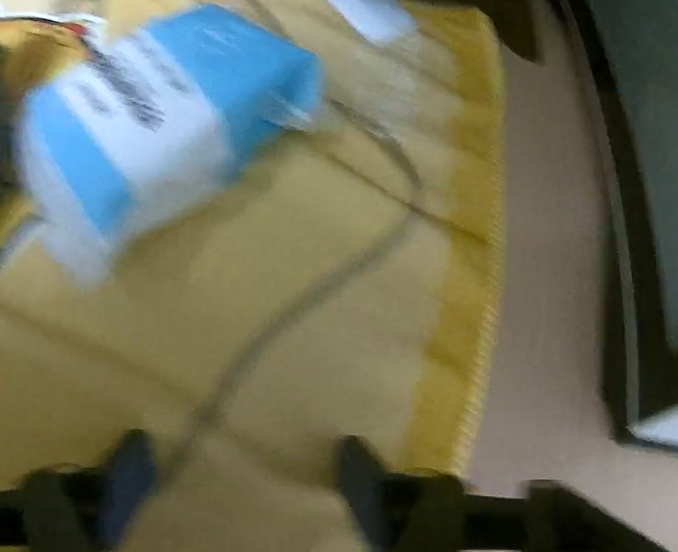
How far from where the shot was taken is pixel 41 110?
0.152 m

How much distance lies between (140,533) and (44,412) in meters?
0.048

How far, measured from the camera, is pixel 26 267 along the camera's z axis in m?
0.171

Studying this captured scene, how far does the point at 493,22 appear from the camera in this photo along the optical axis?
0.272 meters

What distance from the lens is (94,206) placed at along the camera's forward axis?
5.86 inches

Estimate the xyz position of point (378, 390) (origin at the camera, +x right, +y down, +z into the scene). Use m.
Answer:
(0.013, 0.036, 0.174)

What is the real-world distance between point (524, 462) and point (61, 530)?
0.153 metres

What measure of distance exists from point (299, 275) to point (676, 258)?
0.135m

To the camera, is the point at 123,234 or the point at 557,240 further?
the point at 557,240

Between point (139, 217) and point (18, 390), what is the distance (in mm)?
68

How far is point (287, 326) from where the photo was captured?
178mm

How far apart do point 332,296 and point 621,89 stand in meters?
0.167

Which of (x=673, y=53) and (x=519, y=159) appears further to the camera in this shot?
(x=519, y=159)

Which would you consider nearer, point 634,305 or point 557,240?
point 634,305

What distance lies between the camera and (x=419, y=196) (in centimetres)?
21.2

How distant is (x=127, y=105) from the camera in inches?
6.17

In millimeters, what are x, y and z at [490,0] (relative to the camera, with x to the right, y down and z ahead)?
(87, -149, 269)

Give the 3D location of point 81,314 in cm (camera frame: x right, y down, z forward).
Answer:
(-8.4, 1.2, 16.8)

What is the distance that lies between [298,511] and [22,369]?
98mm

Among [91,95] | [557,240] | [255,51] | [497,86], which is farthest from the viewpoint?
[497,86]

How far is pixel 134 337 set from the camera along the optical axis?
6.60 inches

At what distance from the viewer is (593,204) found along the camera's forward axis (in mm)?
235

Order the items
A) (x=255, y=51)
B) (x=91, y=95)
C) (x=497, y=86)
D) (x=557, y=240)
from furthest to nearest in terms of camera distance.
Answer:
(x=497, y=86)
(x=557, y=240)
(x=255, y=51)
(x=91, y=95)
